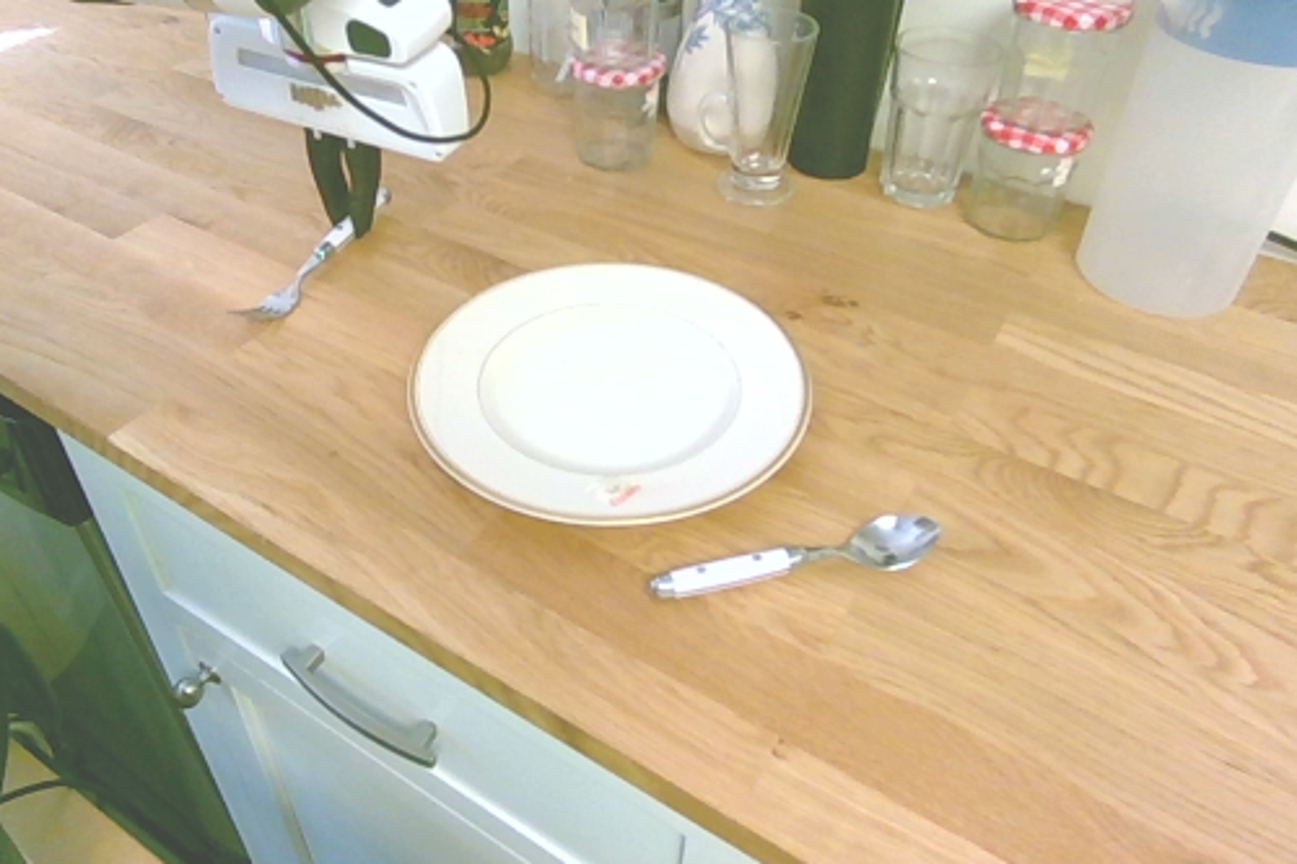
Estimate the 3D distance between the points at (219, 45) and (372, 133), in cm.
13.0
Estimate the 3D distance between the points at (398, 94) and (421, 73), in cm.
3.0
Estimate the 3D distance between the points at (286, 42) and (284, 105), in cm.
8.0
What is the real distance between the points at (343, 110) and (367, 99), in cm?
2.5
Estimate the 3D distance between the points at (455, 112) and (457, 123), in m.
0.009
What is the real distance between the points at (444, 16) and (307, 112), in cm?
13.0
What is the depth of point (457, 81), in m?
0.704
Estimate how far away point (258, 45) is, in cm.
71.9
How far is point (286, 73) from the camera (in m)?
0.728
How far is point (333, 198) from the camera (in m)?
0.794
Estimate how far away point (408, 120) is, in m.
0.702
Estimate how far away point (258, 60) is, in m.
0.732
